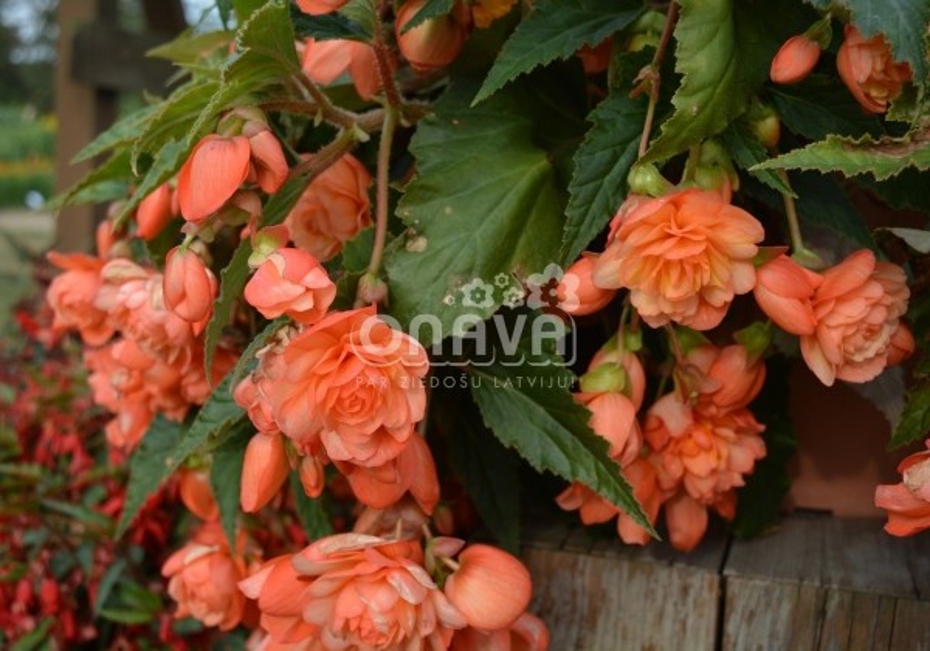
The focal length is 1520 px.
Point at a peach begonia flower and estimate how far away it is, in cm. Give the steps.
Location: (681, 258)
Opposite edges: (594, 272), (761, 239)
Size in the image = √((761 − 594)² + (272 − 239)²) = 170 px
Actual size ≈ 6.8 cm
Distance from the camera = focal length × actual size / size in the image = 1520 × 6.8 / 170 = 60.8 cm
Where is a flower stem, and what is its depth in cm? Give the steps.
Location: (383, 189)
Opposite edges: (375, 275), (389, 106)
Size in the image = √((389 − 375)² + (275 − 106)²) = 170 px
Actual size ≈ 7.6 cm
Distance from the camera = focal length × actual size / size in the image = 1520 × 7.6 / 170 = 68.0 cm
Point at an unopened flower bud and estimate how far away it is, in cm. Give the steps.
Location: (489, 588)
Opposite edges: (461, 554), (515, 620)
Size in the image = √((515 − 461)² + (620 − 554)²) = 85 px
Actual size ≈ 3.7 cm
Distance from the camera = focal length × actual size / size in the image = 1520 × 3.7 / 85 = 66.2 cm
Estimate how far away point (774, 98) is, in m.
0.655
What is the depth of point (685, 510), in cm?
72.7
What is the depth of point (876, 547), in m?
0.762
